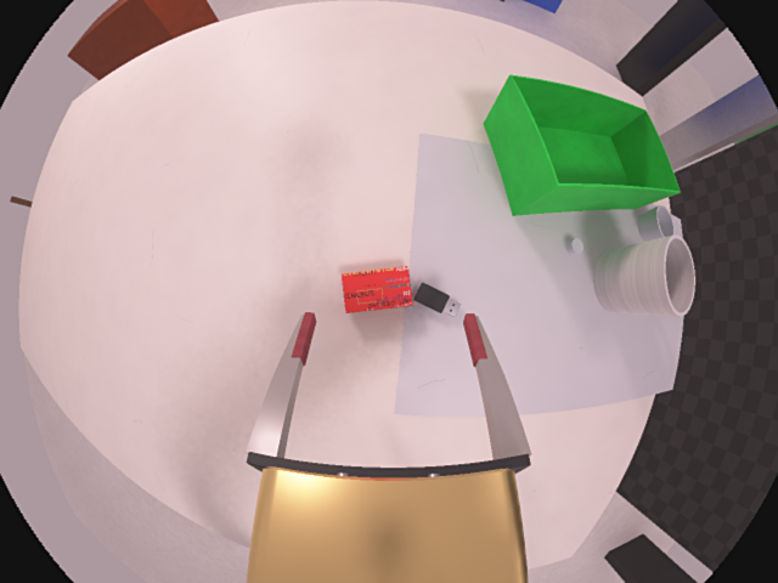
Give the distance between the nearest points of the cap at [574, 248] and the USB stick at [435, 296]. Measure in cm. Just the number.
13
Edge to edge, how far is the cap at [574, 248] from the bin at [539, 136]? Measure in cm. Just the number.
3
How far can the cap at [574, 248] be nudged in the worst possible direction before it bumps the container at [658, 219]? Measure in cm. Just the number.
12
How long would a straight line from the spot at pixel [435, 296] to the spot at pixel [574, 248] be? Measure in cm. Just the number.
15
